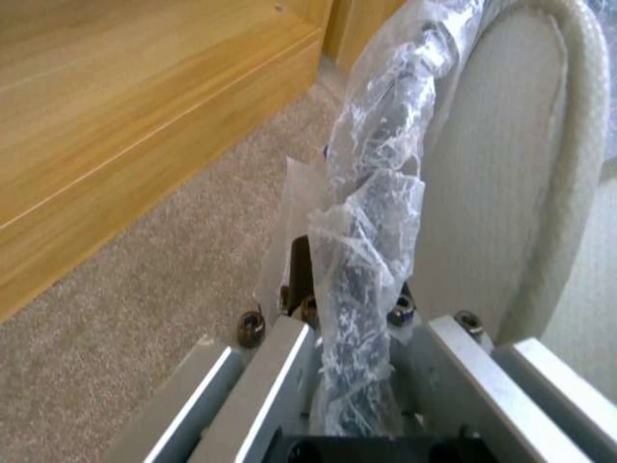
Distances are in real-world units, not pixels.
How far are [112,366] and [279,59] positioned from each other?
348mm

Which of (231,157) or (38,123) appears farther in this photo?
(231,157)

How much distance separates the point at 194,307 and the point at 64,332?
0.372 ft

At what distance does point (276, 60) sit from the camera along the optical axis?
17.22 inches

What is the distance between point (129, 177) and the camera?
31.9cm

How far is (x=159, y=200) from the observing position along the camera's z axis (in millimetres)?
369

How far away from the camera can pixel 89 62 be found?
0.330 meters

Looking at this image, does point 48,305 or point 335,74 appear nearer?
point 48,305

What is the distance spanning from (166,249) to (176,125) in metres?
0.103

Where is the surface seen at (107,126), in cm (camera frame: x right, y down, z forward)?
(-19.5, -7.9, 30.4)

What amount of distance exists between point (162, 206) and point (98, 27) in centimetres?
17.0

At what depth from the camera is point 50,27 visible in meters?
0.337

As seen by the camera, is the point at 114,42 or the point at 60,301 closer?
the point at 60,301

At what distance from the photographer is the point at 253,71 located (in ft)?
1.329

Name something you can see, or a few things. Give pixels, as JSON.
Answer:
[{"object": "slipper", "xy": [508, 173]}]

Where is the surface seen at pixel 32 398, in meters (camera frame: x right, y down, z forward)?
(-0.225, 0.101, 0.255)

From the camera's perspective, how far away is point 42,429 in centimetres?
24.7

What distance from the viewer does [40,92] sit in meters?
0.297
